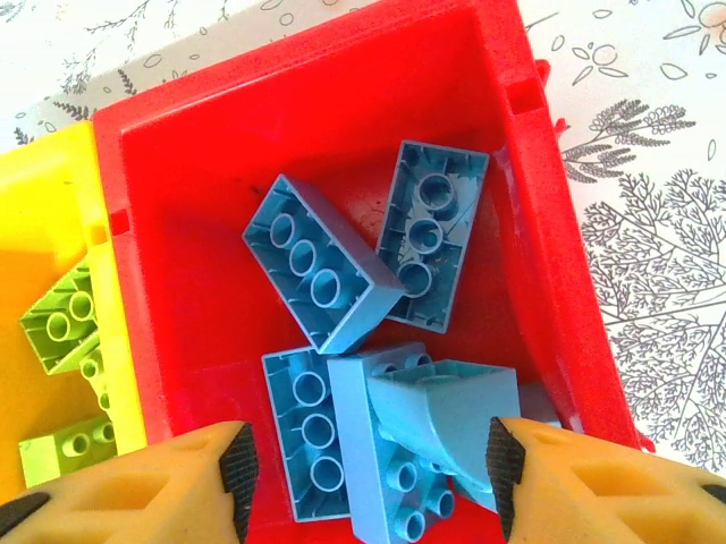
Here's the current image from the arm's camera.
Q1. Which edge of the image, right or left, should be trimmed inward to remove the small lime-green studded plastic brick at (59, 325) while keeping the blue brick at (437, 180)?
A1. left

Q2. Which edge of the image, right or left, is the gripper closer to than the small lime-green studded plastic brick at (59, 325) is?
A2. right

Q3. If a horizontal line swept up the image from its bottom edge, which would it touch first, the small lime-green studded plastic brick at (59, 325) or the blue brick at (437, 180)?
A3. the small lime-green studded plastic brick

